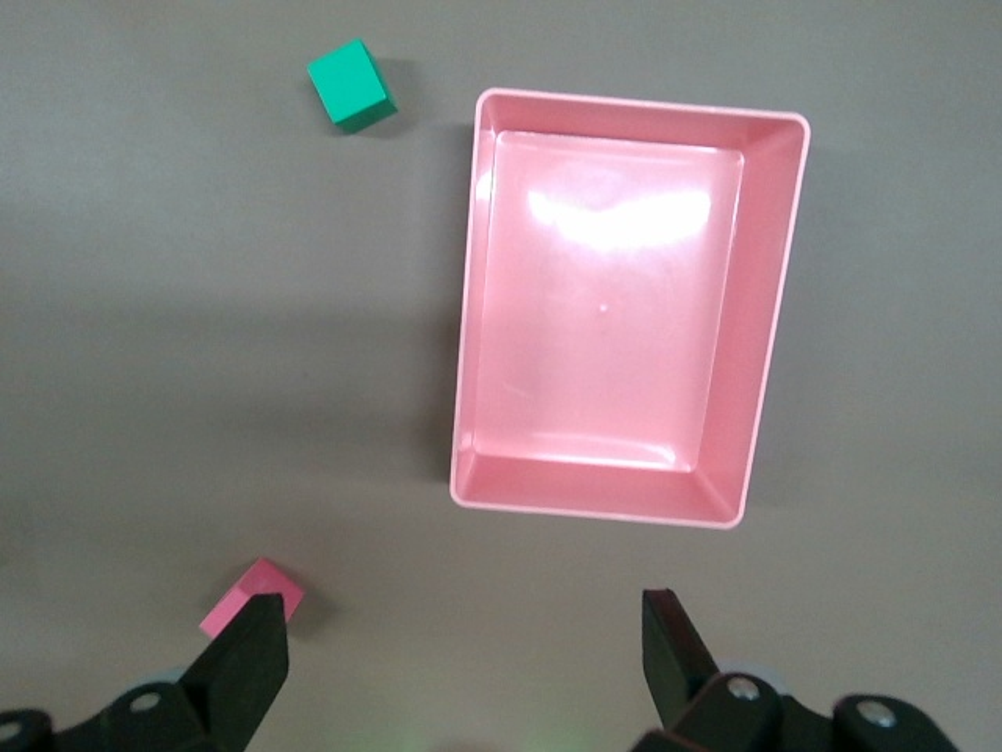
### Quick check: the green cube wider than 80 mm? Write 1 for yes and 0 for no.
0

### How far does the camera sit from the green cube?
480 mm

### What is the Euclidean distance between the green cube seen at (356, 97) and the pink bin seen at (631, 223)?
254 mm

